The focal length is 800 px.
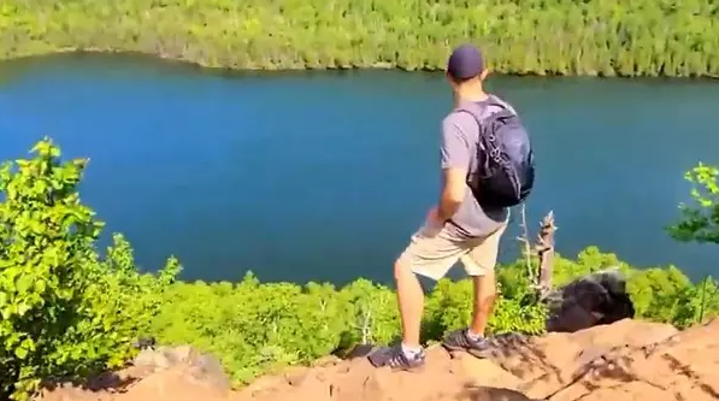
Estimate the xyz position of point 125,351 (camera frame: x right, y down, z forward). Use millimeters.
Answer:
(-1492, 959, 5273)

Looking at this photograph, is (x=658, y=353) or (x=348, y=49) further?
(x=348, y=49)

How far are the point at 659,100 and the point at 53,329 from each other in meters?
42.5

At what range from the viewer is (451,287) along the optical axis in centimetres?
1826

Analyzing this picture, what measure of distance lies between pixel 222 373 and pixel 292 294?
13.5m

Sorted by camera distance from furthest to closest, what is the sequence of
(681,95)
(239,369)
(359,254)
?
(681,95)
(359,254)
(239,369)

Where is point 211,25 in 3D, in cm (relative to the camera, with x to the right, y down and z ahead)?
(-1212, -1435, 6550)

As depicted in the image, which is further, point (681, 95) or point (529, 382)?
point (681, 95)

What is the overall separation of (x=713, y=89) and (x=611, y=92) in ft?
20.3

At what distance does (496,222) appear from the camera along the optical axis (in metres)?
3.76

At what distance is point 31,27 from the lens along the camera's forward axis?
66841 mm

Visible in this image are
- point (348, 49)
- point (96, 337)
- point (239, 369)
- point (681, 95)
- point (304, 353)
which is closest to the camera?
point (96, 337)

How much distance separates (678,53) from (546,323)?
1744 inches

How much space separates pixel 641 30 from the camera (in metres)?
54.2

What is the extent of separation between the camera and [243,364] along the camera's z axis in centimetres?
1205

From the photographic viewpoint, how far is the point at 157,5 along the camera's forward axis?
73.0 meters

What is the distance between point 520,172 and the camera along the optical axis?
3580 millimetres

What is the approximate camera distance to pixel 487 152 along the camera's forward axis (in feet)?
11.5

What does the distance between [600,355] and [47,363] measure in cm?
316

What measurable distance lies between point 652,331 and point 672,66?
164 feet

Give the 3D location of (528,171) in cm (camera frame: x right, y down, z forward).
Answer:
(77, -13, 362)

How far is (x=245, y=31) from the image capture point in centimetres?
6305

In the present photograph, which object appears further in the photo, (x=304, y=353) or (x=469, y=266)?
(x=304, y=353)
